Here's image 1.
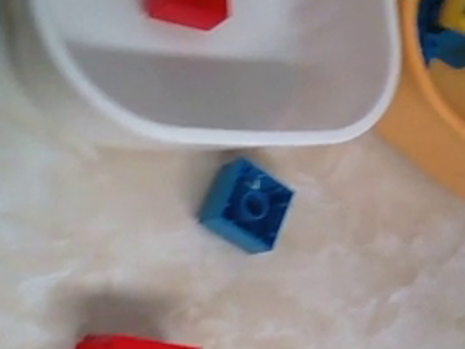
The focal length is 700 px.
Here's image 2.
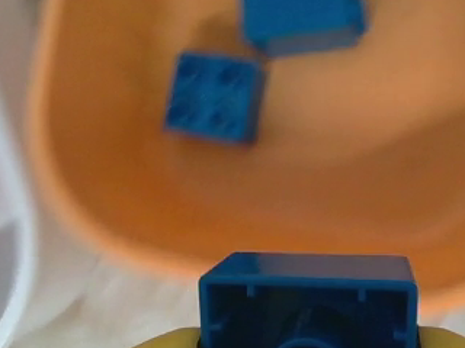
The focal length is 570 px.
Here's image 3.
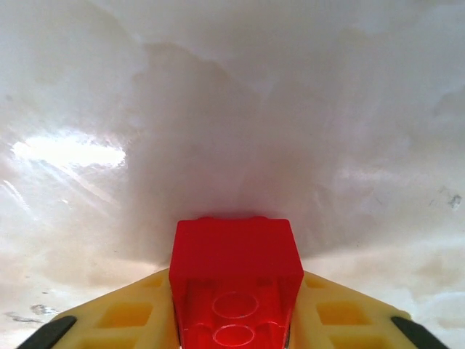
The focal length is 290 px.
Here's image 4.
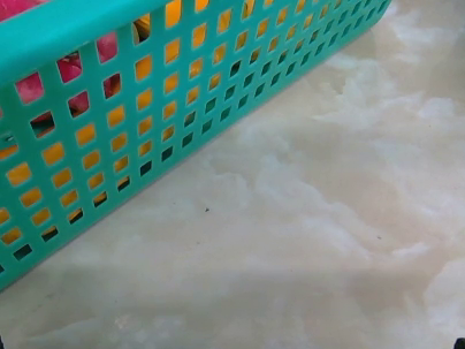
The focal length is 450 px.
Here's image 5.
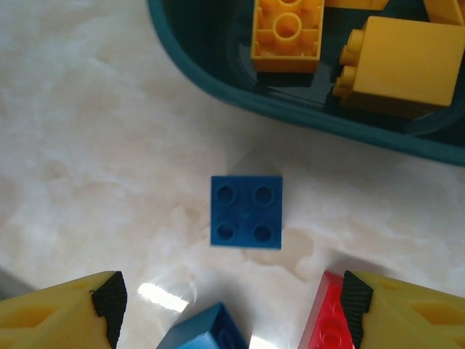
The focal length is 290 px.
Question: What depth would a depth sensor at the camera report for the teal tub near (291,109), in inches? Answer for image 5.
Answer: It's about 3.6 inches away.

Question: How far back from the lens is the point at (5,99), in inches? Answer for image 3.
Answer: That's 2.6 inches.

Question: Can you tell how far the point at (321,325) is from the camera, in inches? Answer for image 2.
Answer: Maybe 3.1 inches.

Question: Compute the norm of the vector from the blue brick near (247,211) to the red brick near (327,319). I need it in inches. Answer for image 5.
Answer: roughly 2.7 inches

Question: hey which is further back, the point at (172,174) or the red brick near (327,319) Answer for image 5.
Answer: The point at (172,174) sits farther back.

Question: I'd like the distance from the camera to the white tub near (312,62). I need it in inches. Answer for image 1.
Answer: Its depth is about 14.0 inches.

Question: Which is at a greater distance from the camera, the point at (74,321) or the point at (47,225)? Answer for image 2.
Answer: I'd go with the point at (74,321).

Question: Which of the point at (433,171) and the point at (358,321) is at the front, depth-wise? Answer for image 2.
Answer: The point at (358,321) sits closer.

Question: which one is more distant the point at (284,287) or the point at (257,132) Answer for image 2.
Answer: That would be the point at (257,132).

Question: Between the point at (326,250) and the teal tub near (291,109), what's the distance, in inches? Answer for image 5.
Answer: I get 3.7 inches.

